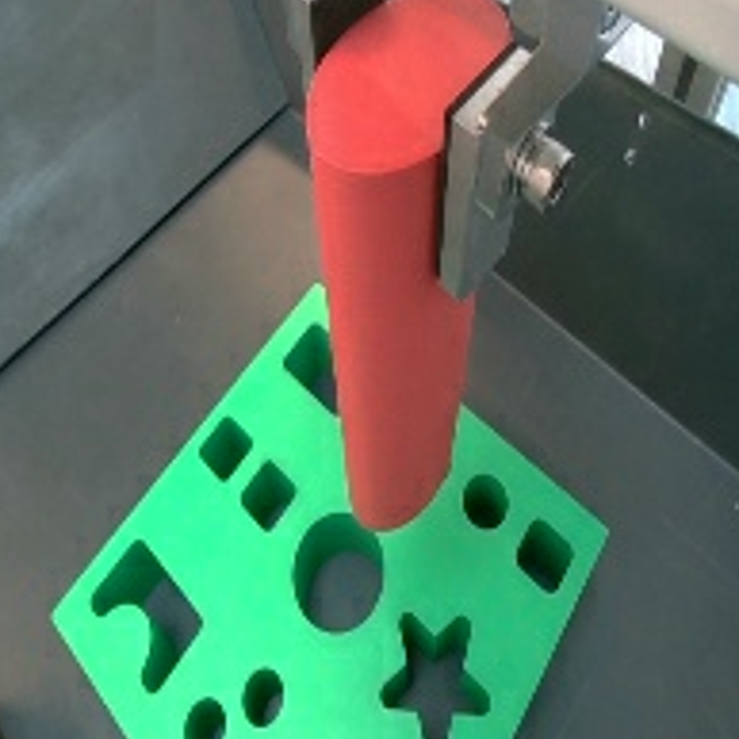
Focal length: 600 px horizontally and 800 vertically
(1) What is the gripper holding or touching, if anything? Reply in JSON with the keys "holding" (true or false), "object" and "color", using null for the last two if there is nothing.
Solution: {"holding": true, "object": "cylinder", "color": "red"}
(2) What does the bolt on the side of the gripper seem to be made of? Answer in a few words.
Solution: Shiny metal
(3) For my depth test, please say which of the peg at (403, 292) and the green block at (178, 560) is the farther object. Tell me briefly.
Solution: The green block.
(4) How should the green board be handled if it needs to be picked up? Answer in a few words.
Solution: Grip it by its outer edges
